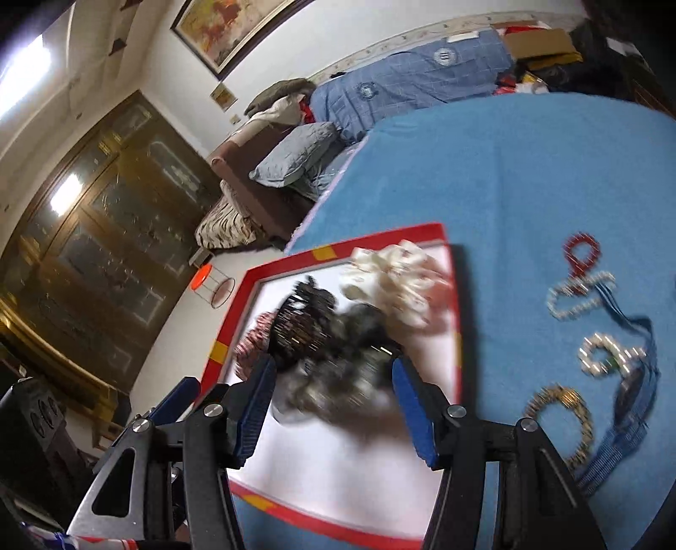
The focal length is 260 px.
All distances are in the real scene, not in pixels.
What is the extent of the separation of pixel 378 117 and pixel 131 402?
12.861 ft

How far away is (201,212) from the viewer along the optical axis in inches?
124.17

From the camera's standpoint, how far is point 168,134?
254.0 cm

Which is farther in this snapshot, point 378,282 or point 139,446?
point 378,282

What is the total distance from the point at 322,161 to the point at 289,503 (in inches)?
67.16

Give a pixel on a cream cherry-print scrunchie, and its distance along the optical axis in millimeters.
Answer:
[396,280], 200 millimeters

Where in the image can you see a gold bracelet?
(562, 410)

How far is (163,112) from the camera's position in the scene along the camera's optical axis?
2.40 metres

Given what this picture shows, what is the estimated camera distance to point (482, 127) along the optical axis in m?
0.32

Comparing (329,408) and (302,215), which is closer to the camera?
(329,408)

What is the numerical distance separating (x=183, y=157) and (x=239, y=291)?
11.921 ft

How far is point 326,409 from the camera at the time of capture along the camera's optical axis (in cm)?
14.3

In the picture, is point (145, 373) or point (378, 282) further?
point (145, 373)

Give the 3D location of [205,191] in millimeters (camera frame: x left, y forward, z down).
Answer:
(1798, 3138, -1434)

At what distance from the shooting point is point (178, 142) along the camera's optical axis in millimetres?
2671

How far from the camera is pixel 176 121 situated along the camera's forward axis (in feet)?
8.23

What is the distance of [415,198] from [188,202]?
356.3 centimetres

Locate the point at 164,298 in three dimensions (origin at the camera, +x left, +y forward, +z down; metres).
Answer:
(2.200, 2.875, 0.074)

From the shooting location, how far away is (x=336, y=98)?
1.43m
